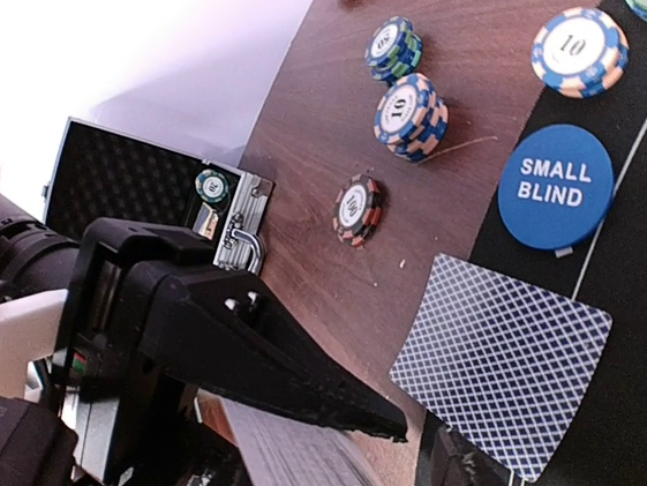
From the viewpoint of this photo, the spot at 523,170 is 0.136 metres away.
The spot at 175,417 is at a depth of 0.138 metres.
Between the spot at 534,135 and the spot at 298,313, the distance is 0.192 metres.
From the camera, the spot at 298,313 is more distant than the spot at 326,442 by 0.182 metres.
The z-distance from the camera to the spot at 437,223 is 0.179 metres.
